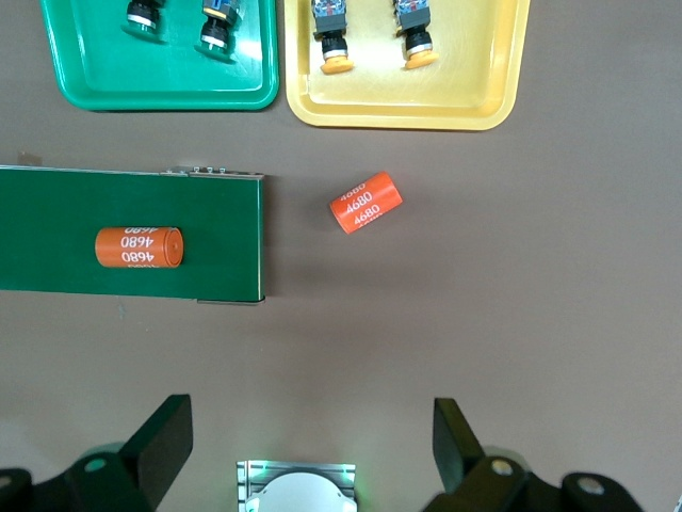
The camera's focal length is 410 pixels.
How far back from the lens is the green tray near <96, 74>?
About 48.7 cm

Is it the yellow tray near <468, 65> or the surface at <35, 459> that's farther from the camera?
The surface at <35, 459>

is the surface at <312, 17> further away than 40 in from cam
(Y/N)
N

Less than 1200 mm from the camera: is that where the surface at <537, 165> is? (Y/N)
Y

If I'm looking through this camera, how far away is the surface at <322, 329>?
About 60.1 cm

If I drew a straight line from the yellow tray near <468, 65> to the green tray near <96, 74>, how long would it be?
About 44.3 cm

